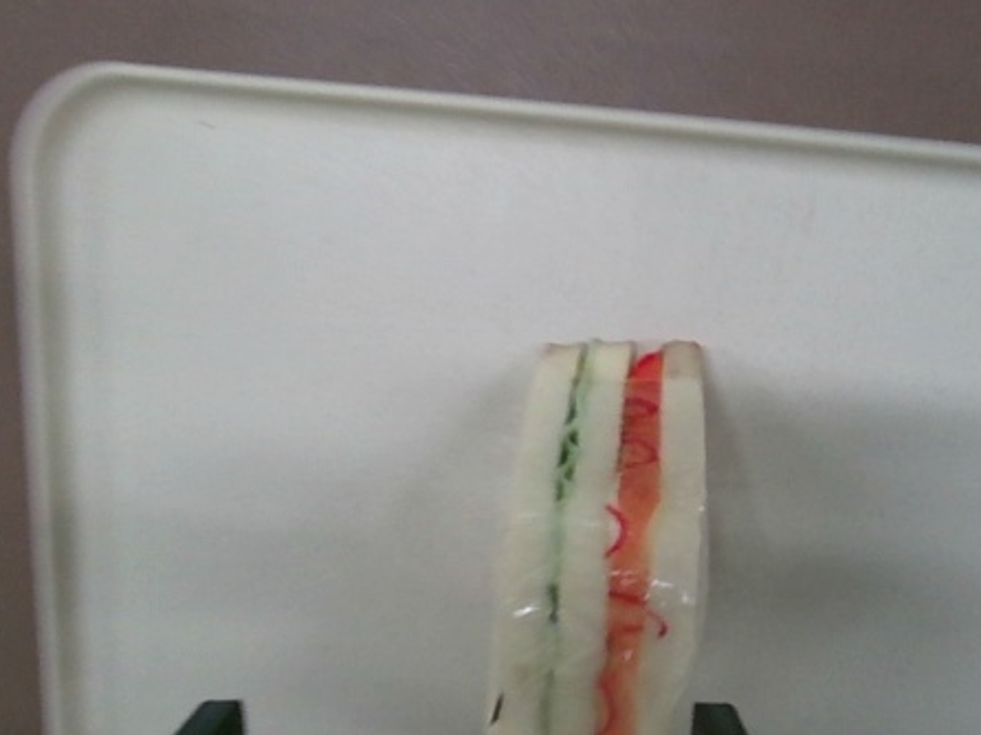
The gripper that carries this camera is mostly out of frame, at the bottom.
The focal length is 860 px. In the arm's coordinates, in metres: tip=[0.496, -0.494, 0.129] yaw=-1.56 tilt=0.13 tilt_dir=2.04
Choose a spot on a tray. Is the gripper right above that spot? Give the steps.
Tray: pixel (267, 348)
Spot straight below the gripper: (507, 627)
Error right in the image ~ -0.086 m
Error up in the image ~ 0.059 m
Image right, in the arm's axes = (cos(yaw), sin(yaw)) = (cos(-1.56), sin(-1.56)) = (0.011, -1.000)
Image up, in the arm's axes = (-sin(yaw), cos(yaw)) = (1.000, 0.011)
Move = error right * image right + error up * image up = -0.086 * (0.011, -1.000) + 0.059 * (1.000, 0.011) = (0.058, 0.087) m
Target = tip + move = (0.496, -0.494) + (0.058, 0.087) = (0.554, -0.407) m
Length of the move = sqrt(0.058**2 + 0.087**2) = 0.105 m
Lined up (within 0.02 m)? 0.105 >= 0.02, so no
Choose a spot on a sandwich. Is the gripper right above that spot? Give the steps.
Sandwich: pixel (601, 637)
Spot straight below the gripper: (507, 627)
Error right in the image ~ 0.023 m
Error up in the image ~ -0.001 m
Image right, in the arm's axes = (cos(yaw), sin(yaw)) = (cos(-1.56), sin(-1.56)) = (0.011, -1.000)
Image up, in the arm's axes = (-sin(yaw), cos(yaw)) = (1.000, 0.011)
Move = error right * image right + error up * image up = 0.023 * (0.011, -1.000) + (-0.001) * (1.000, 0.011) = (-0.001, -0.023) m
Target = tip + move = (0.496, -0.494) + (-0.001, -0.023) = (0.495, -0.517) m
Length of the move = sqrt((-0.001)**2 + (-0.023)**2) = 0.023 m
Lined up (within 0.02 m)? 0.023 >= 0.02, so no
